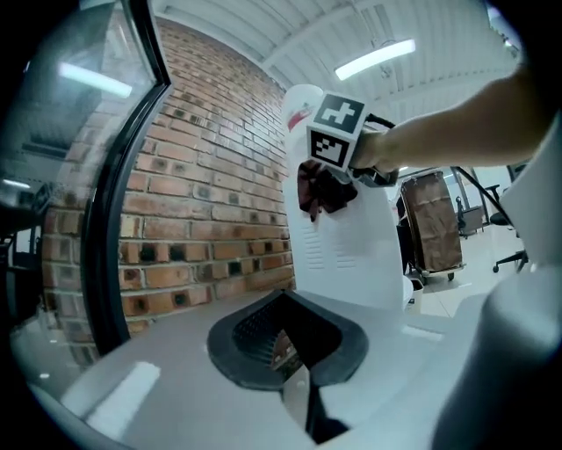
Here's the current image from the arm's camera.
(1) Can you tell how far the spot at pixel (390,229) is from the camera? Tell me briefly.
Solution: The camera is separated from the spot at pixel (390,229) by 22.4 centimeters.
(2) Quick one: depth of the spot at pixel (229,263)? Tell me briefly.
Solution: Looking through the camera, the spot at pixel (229,263) is about 39.1 centimeters away.
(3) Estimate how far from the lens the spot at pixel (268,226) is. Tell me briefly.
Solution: The range from the camera to the spot at pixel (268,226) is 55.1 centimeters.
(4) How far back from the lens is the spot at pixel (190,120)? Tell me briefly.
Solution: Along the camera's viewing axis, the spot at pixel (190,120) is 35.6 centimeters out.
